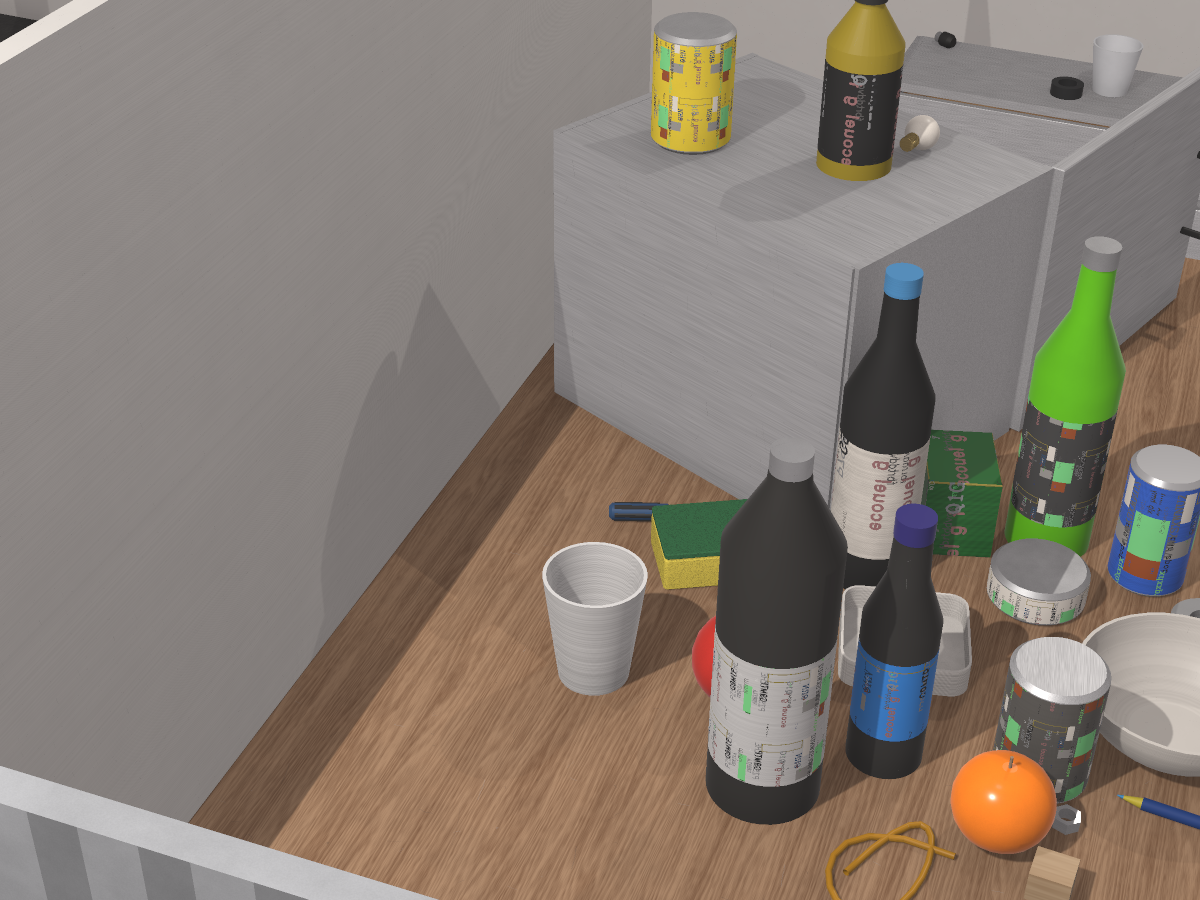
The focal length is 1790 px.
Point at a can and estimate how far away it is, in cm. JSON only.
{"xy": [1055, 709], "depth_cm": 130.0}
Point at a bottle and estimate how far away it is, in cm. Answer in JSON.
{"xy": [775, 644], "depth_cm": 123.7}
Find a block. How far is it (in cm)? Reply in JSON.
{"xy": [1051, 876], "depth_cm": 126.6}
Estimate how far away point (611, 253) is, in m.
1.670
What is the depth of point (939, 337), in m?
1.595
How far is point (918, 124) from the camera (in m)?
1.621
